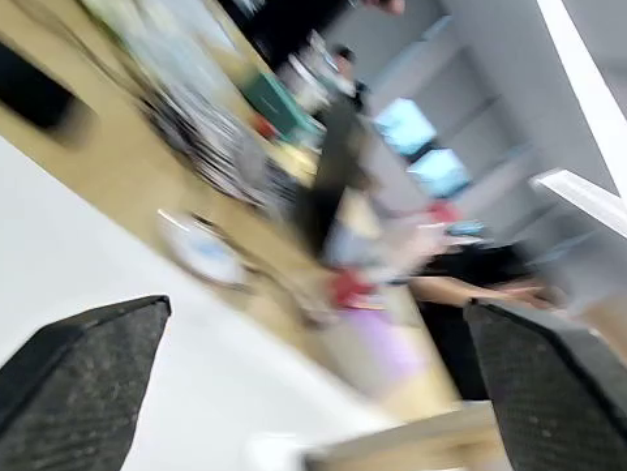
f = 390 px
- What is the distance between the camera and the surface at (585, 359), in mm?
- Roughly 59 millimetres
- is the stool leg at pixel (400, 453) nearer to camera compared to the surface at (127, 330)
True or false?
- False
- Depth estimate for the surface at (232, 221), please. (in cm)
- Roughly 52.3 centimetres
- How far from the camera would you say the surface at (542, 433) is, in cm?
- Roughly 6.4 centimetres
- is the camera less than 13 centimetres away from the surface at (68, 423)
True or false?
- True
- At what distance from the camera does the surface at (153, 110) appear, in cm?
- Roughly 55.0 centimetres
